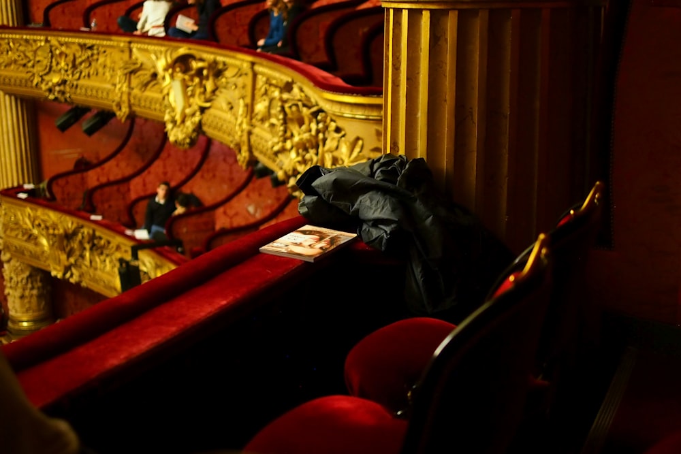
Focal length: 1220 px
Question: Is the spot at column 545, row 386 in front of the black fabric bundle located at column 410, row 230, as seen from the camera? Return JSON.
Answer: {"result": true}

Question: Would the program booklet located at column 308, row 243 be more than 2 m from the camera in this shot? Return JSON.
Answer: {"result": true}

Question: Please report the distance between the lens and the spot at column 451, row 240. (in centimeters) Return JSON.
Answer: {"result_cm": 353.7}

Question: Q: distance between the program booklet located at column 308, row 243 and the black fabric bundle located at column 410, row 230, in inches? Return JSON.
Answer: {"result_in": 11.9}

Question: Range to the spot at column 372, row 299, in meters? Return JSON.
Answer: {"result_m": 3.637}

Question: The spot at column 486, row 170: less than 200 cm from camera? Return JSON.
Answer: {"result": false}

